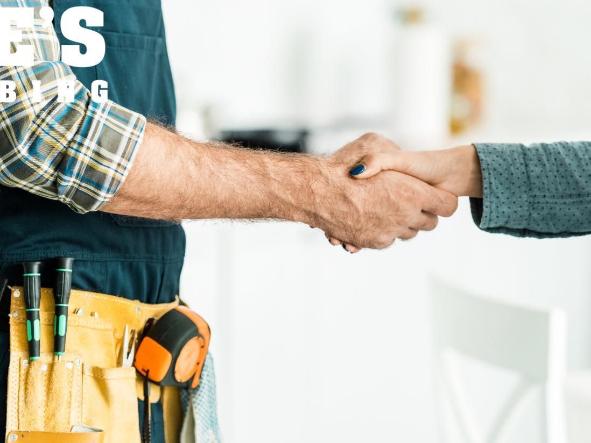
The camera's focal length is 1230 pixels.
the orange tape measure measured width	0.09m
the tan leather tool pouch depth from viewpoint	1.55m
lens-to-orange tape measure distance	1.62m
